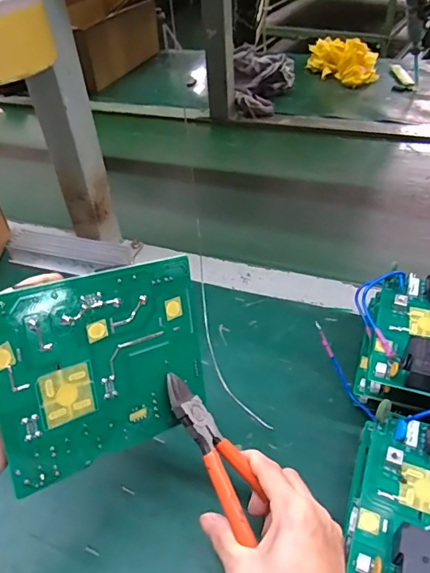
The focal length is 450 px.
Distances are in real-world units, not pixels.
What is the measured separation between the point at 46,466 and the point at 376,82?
0.97 meters

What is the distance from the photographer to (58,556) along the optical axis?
0.32 metres

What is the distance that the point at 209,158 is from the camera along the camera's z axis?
0.79 meters

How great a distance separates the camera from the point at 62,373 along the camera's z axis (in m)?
0.26

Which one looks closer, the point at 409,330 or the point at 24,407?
the point at 24,407

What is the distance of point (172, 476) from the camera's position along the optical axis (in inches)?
14.06

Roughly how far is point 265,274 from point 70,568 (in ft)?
1.11

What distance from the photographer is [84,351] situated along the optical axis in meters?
0.26

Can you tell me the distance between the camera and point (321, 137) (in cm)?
77.1

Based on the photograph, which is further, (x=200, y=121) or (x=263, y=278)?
(x=200, y=121)

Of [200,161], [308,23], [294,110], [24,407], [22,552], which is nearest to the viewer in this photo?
[24,407]

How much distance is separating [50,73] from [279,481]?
398 mm

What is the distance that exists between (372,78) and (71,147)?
0.72 metres

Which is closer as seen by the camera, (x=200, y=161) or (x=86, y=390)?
(x=86, y=390)

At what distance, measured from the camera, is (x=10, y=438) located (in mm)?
242

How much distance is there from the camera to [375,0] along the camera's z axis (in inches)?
51.76

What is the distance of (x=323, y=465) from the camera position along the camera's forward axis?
0.35 metres

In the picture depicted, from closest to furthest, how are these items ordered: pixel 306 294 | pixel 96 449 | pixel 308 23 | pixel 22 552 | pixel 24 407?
pixel 24 407, pixel 96 449, pixel 22 552, pixel 306 294, pixel 308 23

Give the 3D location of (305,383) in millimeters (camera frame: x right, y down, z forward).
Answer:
(82, 88, 409)

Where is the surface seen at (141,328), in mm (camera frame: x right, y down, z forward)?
(-47, 26, 286)

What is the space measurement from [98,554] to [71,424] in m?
0.13

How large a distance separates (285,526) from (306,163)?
598 millimetres

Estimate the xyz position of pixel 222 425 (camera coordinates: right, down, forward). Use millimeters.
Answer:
(7, 119, 384)
